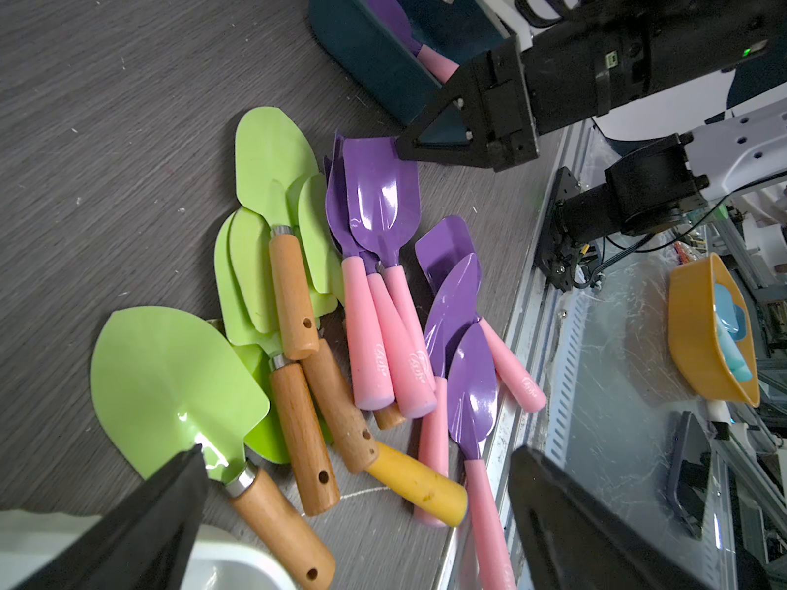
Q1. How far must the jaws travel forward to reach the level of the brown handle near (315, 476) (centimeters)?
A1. 5.5 centimeters along the approach axis.

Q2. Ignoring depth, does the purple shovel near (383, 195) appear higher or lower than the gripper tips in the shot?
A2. In the shot, the purple shovel near (383, 195) appears higher than the gripper tips.

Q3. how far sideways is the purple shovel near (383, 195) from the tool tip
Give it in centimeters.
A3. 2.8 centimeters to the right, more or less.

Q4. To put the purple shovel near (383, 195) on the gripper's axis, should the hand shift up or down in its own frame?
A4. Go up.

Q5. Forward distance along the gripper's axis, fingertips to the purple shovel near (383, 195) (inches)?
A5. Estimated 8.4 inches.

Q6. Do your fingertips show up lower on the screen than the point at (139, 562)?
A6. No.

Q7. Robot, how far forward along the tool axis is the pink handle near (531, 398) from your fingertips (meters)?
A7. 0.171 meters forward.

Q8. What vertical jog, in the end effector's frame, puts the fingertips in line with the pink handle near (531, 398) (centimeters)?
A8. It's 14.4 centimeters down.

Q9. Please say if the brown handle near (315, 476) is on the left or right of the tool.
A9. The answer is left.

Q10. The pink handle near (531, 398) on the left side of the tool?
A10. No

